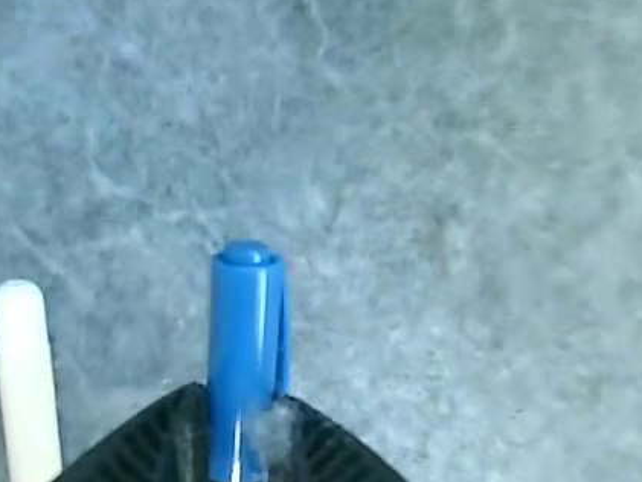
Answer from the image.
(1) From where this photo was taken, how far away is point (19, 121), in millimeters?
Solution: 153 mm
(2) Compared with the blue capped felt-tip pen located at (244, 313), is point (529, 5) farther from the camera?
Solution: yes
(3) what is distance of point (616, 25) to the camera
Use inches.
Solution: 6.6 in
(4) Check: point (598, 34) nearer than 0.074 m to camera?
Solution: no
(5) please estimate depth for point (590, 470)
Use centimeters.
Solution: 19.2 cm
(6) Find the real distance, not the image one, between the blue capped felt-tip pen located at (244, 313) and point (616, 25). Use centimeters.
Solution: 11.7 cm
